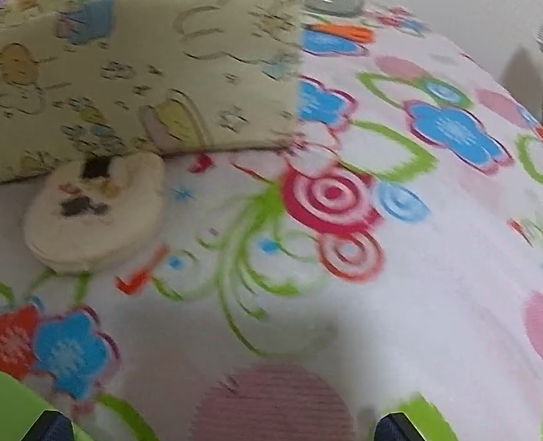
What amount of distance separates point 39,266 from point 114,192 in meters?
0.053

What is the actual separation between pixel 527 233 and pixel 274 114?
0.156 metres

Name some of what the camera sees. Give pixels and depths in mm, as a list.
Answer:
- round case [95,219]: 174 mm
- box [124,69]: 171 mm

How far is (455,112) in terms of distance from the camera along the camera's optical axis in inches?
10.95

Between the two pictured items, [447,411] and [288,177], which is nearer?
[447,411]

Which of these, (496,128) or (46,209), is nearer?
(46,209)

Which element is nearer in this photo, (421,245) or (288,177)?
(421,245)

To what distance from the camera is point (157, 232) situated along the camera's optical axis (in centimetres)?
18.0

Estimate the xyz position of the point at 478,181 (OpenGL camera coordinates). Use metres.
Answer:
(0.127, 0.030, -0.219)

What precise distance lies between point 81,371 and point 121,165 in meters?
0.115

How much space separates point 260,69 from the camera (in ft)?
0.604

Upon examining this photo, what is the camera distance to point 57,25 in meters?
0.145

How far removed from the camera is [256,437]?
4.60 inches

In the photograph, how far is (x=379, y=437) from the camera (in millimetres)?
103

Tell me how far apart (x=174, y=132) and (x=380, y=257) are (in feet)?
0.403

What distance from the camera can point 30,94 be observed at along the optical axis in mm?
168

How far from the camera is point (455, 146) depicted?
0.243 metres

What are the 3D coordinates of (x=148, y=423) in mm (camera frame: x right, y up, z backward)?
(-42, -69, -118)
